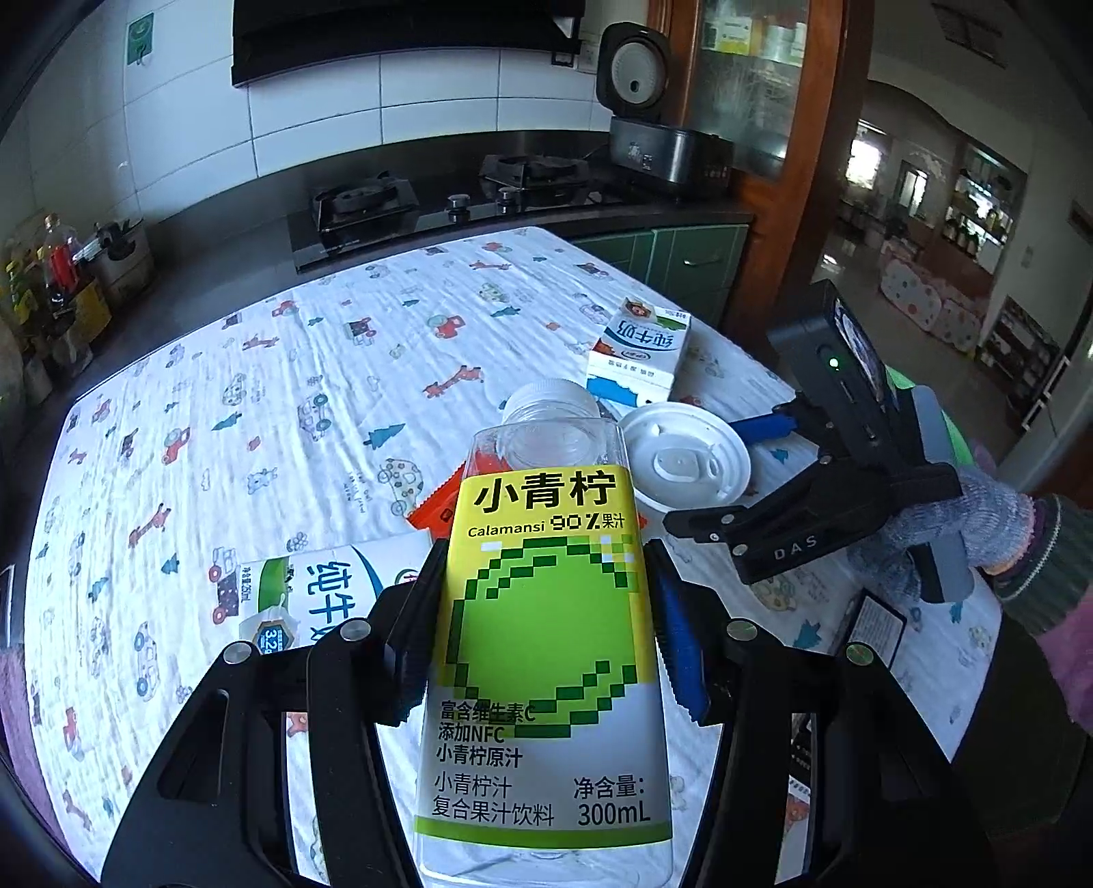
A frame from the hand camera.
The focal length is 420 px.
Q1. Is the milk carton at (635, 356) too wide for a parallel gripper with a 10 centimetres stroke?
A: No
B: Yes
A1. A

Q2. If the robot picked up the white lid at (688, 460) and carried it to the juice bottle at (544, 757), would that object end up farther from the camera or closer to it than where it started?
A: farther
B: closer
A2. B

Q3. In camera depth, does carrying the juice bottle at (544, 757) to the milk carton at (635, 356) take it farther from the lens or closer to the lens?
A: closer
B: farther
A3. B

